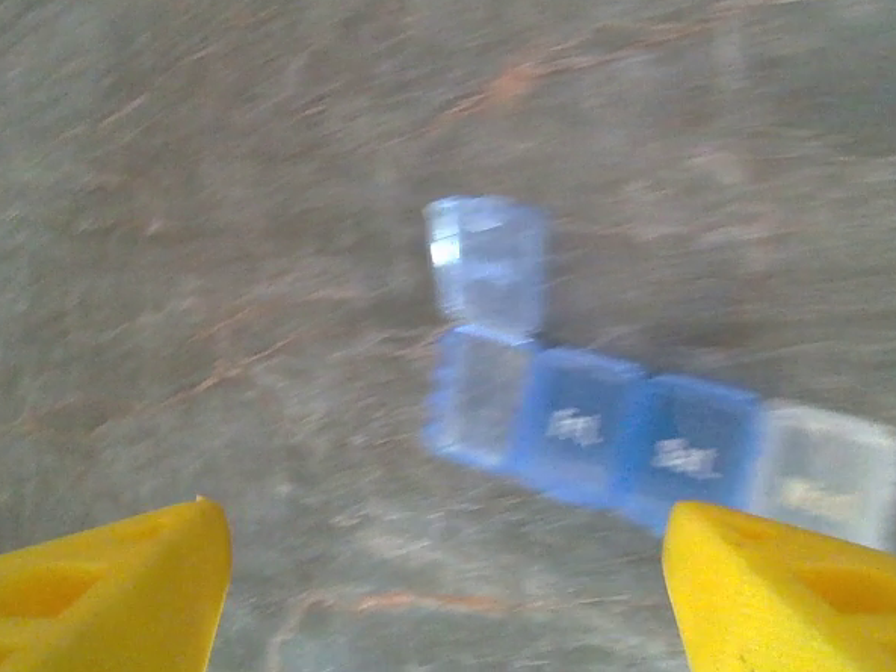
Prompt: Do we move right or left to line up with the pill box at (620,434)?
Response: Looks like right.

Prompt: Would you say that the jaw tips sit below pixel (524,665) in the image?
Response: No.

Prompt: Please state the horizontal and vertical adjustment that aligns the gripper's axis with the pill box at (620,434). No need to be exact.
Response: Shift 2 inches to the right and 1 inch down.

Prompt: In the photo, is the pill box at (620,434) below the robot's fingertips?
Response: No.

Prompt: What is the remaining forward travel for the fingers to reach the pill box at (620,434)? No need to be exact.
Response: Roughly 2 inches.

